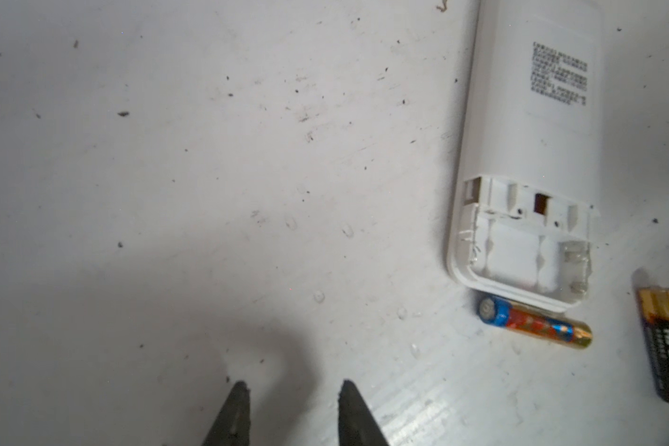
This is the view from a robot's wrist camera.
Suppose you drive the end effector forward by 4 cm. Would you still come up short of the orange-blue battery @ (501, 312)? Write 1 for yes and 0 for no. 0
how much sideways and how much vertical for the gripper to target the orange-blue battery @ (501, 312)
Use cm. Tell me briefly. Slide 7.4 cm to the right and 0.9 cm up.
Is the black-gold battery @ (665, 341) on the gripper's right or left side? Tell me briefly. Should be right.
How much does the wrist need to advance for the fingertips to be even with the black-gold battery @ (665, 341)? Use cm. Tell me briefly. 2.9 cm or so.
